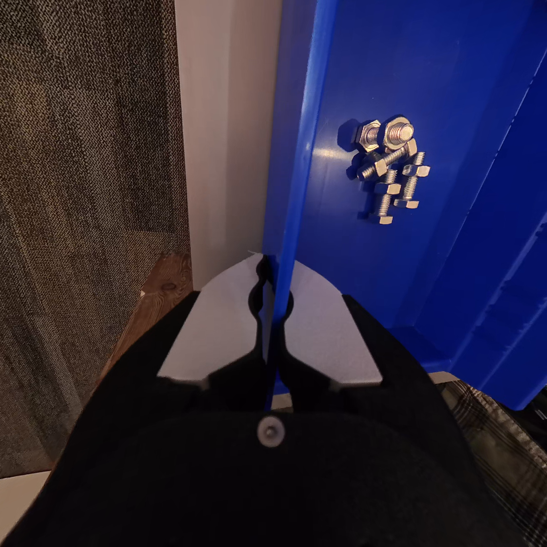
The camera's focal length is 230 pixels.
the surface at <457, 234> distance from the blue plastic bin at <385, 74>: 150 mm
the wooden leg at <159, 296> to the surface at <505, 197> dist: 676 mm
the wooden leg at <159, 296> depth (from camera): 627 mm
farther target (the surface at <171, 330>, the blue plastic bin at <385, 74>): the blue plastic bin at <385, 74>
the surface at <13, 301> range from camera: 880 mm
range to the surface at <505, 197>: 178 mm
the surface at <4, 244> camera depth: 788 mm
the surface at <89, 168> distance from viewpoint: 737 mm
